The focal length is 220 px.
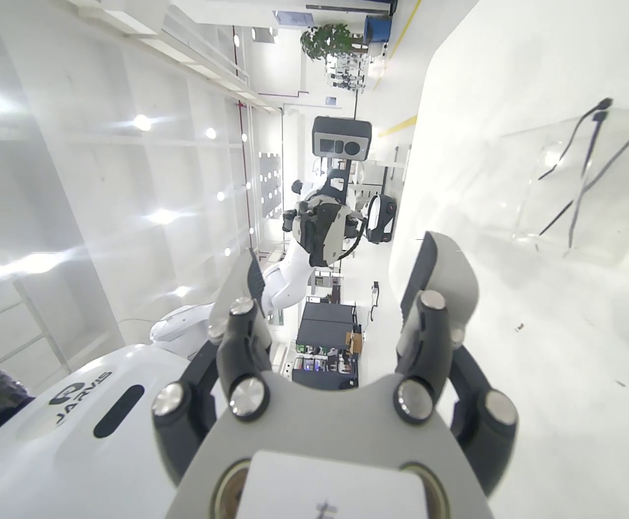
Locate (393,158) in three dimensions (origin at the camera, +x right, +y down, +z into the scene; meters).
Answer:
(0.915, -1.276, 3.299)

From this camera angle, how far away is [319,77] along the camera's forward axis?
616.8 cm

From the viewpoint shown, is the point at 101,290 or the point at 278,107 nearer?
the point at 101,290

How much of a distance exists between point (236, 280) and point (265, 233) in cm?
782.4

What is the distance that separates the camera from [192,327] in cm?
52.4

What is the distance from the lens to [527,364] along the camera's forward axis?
0.659 feet

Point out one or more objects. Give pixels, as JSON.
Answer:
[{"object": "clear box", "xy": [541, 147]}]

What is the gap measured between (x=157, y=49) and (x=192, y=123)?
50.14 inches

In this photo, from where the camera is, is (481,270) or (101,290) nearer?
(481,270)

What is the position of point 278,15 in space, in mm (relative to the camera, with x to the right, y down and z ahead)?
(-1026, -4274, 4128)

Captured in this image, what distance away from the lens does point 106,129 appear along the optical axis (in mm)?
3519

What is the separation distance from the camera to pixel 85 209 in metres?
3.33

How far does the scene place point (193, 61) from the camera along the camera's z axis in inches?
176.11

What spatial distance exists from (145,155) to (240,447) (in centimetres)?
556.9

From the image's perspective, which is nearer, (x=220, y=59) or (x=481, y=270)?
(x=481, y=270)

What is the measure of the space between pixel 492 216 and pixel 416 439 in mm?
287

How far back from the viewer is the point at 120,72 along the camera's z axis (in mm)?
3638

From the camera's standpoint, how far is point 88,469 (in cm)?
26.5
